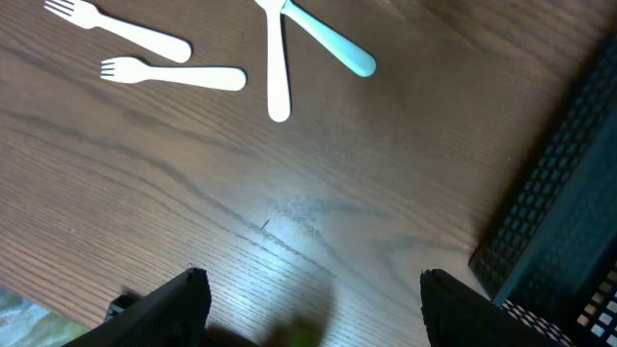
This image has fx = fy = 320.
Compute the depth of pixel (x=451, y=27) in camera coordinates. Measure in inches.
From the viewpoint of this photo, pixel (x=451, y=27) is 11.9 inches away.
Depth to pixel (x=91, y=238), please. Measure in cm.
Seen from the camera, pixel (x=91, y=238) lies at a depth of 35.6 centimeters.
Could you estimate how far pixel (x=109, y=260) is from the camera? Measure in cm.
From the lens, pixel (x=109, y=260) is about 35.6 centimeters away.
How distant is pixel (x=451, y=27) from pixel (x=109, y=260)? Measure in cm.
The real-world distance between pixel (x=109, y=260) and pixel (x=451, y=27) is approximately 43.7 centimeters.
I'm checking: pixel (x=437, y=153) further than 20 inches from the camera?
no
